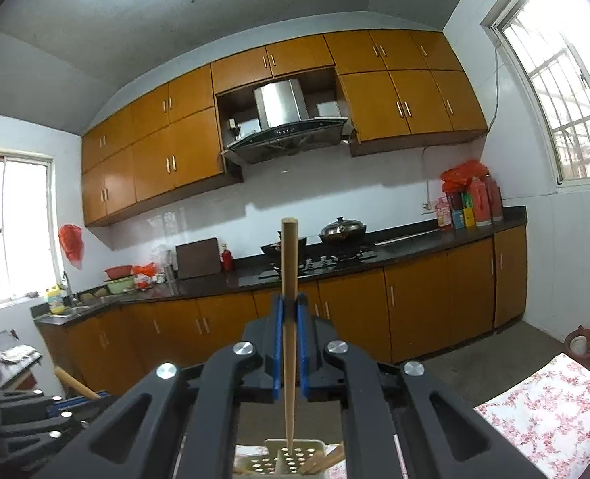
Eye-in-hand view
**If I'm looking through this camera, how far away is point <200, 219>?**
197.1 centimetres

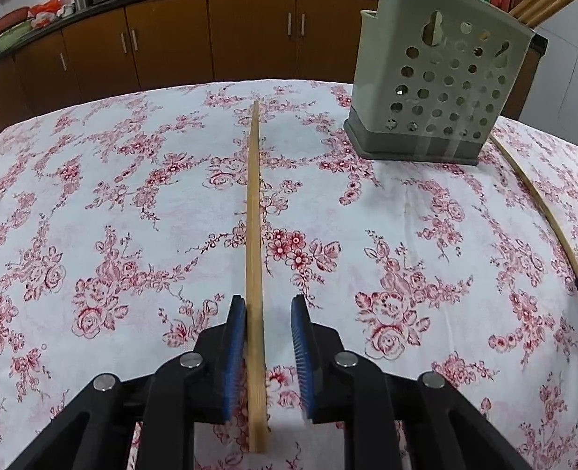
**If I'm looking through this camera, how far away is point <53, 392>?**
8.6 centimetres

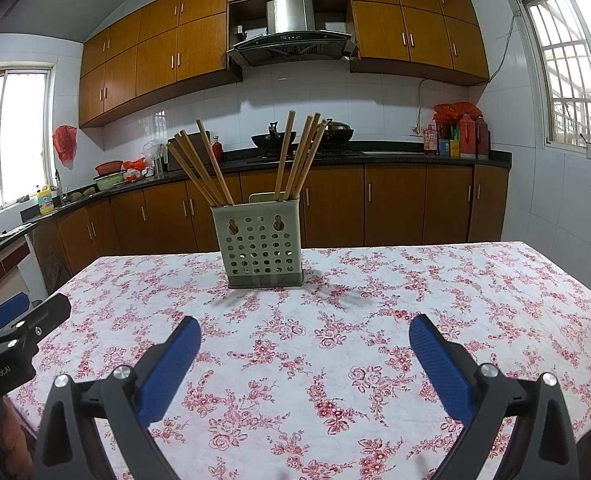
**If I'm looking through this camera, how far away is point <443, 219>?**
147.9 centimetres

